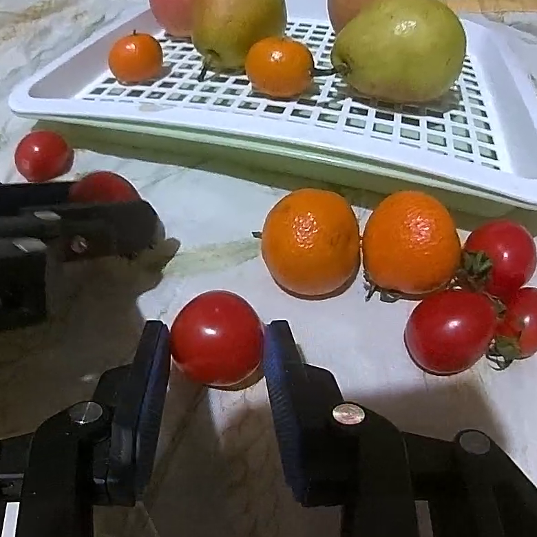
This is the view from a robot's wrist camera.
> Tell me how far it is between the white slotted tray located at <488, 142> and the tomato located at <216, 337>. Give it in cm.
19.9 centimetres
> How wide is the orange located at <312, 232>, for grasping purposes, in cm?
3.5 centimetres
